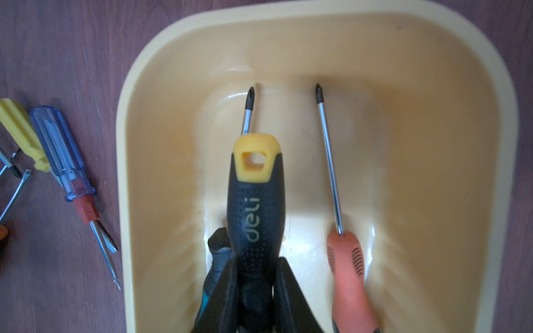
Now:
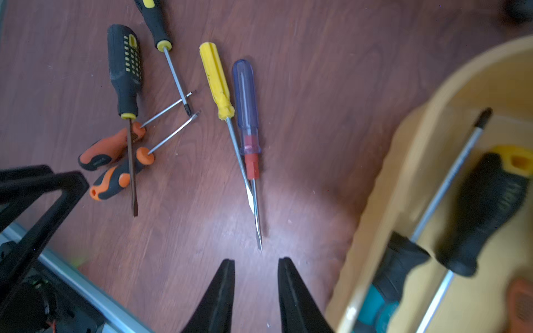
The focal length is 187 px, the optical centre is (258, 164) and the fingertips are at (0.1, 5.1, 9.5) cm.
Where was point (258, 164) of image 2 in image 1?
[93, 205]
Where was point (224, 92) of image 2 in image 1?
[33, 145]
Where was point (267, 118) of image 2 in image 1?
[93, 154]
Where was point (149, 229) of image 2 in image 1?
[31, 303]
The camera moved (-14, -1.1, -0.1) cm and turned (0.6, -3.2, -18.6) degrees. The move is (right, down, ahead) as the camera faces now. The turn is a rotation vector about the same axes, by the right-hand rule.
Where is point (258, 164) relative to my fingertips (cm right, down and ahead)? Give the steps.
Same point in image 1: (93, 205)
Lens distortion: small
With the camera's turn undone = (93, 205) rotated by (-0.6, 3.2, 18.6) degrees = (106, 154)
Shift in x = 106 − 258 = -152 px
Pixels from centre = 106 − 258 = -152 px
Depth = (focal length × move right − pixels from centre × move ahead) ÷ shift = (187 × (-14) − (-152) × (-0.1)) ÷ (-152) = (-2618 − 15.2) ÷ (-152) = -2633.2 ÷ (-152) = 17.3 cm
Right of the camera = (x − centre x) × depth ÷ focal length = (258 − 258) × 17.3 ÷ 187 = 0.0 cm
Down from the camera = (y − centre y) × depth ÷ focal length = (164 − 164) × 17.3 ÷ 187 = 0.0 cm
From the fingertips = (right, down, depth) − fingertips = (0.0, 0.0, 17.3) − (0.1, 5.1, 9.5) = (-0.1, -5.1, 7.8) cm
Is that point where the fingertips would close? no
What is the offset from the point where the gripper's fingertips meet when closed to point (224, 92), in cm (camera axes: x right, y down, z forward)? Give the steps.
Same point in image 1: (33, 145)
Lens distortion: small
With the camera's turn undone = (33, 145) rotated by (-0.6, 3.2, 18.6) degrees = (73, 83)
Shift in x = 73 − 224 = -151 px
Pixels from centre = 73 − 258 = -185 px
Depth = (focal length × move right − pixels from centre × move ahead) ÷ shift = (187 × (-14) − (-185) × (-0.1)) ÷ (-151) = (-2618 − 18.5) ÷ (-151) = -2636.5 ÷ (-151) = 17.5 cm
Right of the camera ≈ -3.2 cm
Down from the camera ≈ -6.2 cm
From the fingertips = (right, down, depth) − fingertips = (-3.2, -6.2, 17.5) − (0.1, 5.1, 9.5) = (-3.3, -11.3, 8.0) cm
Is that point where the fingertips would close? no
